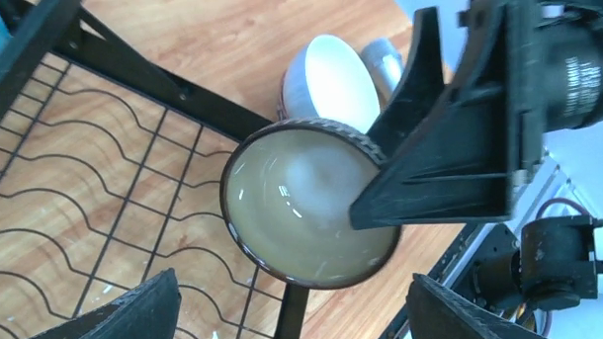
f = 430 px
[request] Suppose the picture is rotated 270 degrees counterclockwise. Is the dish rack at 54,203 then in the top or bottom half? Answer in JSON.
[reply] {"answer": "top"}
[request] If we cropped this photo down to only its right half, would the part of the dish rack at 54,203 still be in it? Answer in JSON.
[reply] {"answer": "no"}
